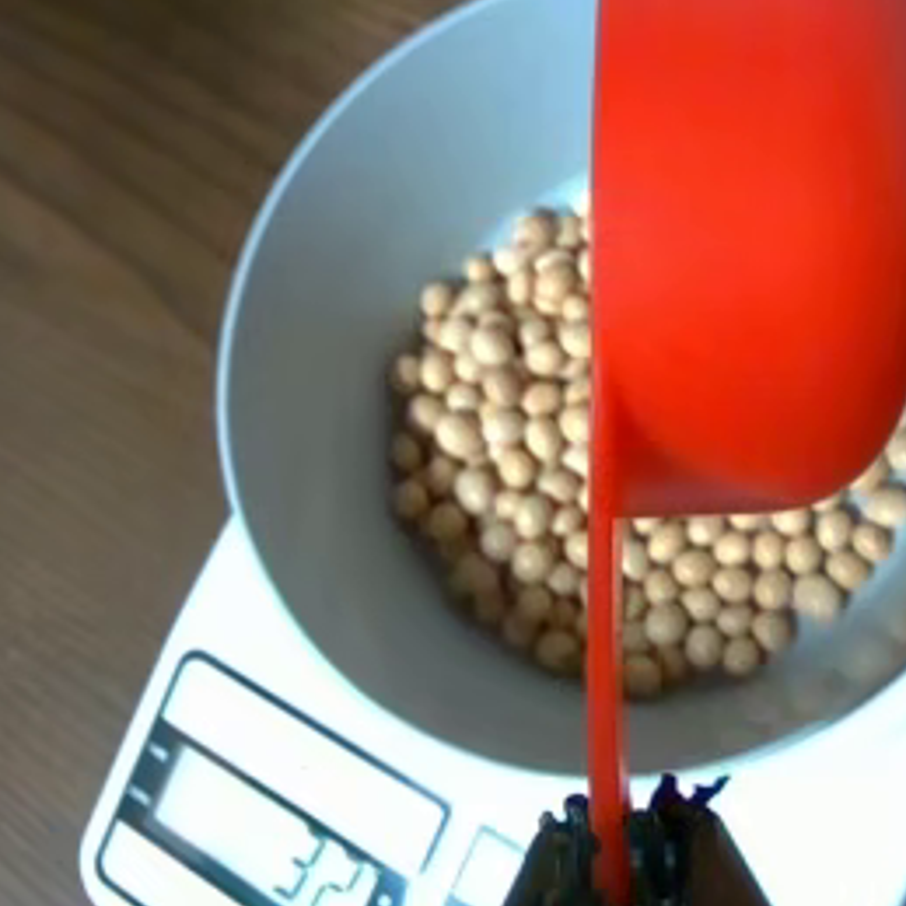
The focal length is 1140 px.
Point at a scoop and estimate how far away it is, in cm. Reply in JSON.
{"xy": [767, 57], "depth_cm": 9.1}
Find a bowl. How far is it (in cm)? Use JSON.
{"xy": [449, 141], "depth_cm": 18.8}
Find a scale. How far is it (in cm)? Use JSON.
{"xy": [309, 830], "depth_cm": 22.9}
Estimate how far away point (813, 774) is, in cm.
20.4
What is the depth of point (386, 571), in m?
0.190
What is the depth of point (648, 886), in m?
0.084
